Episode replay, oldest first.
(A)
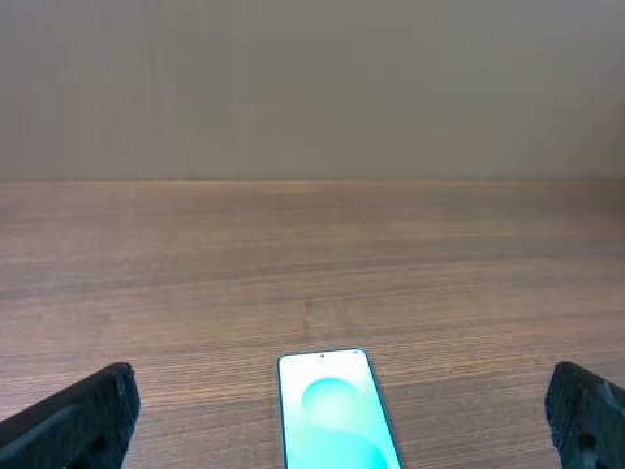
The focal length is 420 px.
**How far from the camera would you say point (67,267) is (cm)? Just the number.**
42.2

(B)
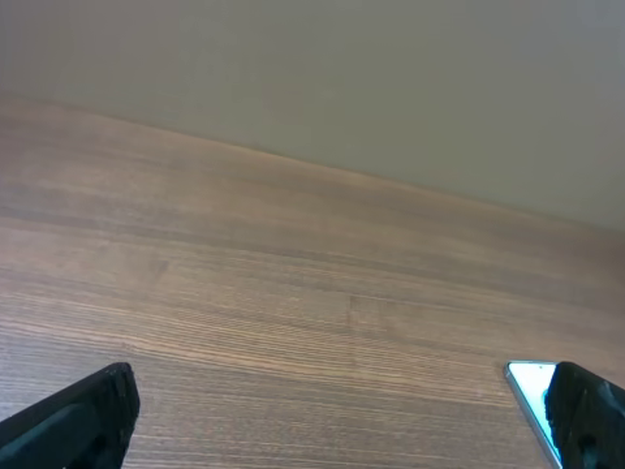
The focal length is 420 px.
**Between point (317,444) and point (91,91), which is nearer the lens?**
point (317,444)

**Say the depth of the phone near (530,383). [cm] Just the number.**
33.8

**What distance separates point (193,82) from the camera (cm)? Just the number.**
57.0

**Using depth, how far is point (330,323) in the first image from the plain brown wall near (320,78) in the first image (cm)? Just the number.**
34.8

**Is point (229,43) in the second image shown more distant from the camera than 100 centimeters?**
Nope.

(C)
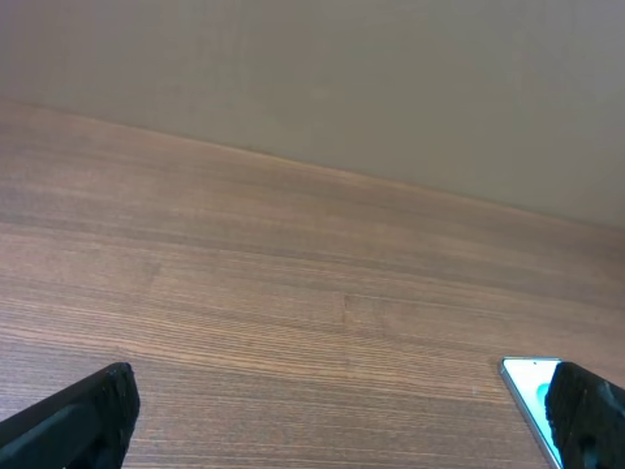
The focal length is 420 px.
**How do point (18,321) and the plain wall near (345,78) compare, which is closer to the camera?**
point (18,321)

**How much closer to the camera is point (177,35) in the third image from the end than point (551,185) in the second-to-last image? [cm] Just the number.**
11.5

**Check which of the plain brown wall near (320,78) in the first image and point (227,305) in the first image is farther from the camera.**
plain brown wall near (320,78) in the first image

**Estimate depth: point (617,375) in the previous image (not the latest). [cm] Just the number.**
37.6

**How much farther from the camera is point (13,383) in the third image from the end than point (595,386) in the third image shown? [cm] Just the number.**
23.0

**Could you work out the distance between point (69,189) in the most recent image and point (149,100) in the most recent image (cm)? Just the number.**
19.4

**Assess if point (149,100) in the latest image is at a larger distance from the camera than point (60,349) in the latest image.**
Yep.

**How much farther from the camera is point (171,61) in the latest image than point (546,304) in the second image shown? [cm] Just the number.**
10.3

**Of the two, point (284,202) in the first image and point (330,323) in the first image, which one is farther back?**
point (284,202) in the first image

